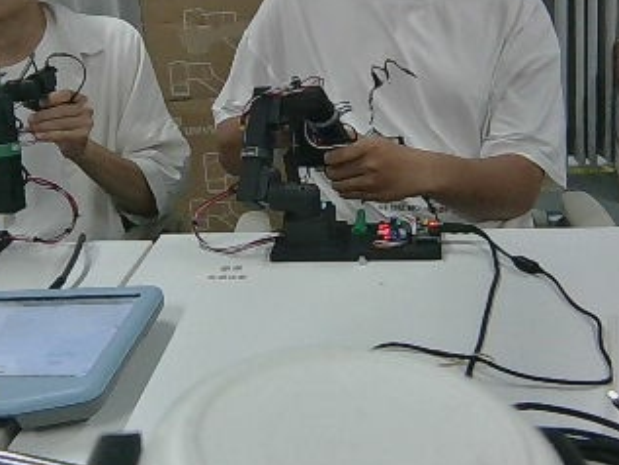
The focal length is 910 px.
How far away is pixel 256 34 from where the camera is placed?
1.494 metres

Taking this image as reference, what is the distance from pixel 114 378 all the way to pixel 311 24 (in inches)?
32.30

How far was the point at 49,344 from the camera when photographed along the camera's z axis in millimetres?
861

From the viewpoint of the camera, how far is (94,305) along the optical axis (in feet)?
3.049

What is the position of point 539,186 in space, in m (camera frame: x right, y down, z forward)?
(0.350, -0.071, 1.402)

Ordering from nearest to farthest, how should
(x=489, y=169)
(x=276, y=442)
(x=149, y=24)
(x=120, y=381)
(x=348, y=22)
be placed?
(x=276, y=442), (x=120, y=381), (x=489, y=169), (x=348, y=22), (x=149, y=24)

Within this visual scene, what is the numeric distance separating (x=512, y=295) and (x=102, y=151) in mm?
719

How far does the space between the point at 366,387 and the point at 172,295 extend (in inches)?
34.62

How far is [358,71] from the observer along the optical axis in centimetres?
143.1

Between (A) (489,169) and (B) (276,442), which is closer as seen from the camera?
(B) (276,442)

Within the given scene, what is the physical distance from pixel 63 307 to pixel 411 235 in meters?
0.402

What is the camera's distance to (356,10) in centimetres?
144.0

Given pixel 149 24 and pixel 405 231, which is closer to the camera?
pixel 405 231

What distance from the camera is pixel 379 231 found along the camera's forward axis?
1081 mm

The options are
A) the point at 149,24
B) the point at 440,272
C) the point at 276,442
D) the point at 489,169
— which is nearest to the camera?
the point at 276,442

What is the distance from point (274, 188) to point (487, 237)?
0.823 feet

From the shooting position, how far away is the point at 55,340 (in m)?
0.863

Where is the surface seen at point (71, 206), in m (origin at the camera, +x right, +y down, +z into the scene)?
(-0.332, -0.036, 1.253)

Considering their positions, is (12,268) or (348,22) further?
(348,22)

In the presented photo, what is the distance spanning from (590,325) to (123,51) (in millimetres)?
941

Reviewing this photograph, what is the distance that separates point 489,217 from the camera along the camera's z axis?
4.484 ft

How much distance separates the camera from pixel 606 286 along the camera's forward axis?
3.138 ft

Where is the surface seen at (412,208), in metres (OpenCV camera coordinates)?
(0.149, -0.036, 1.322)
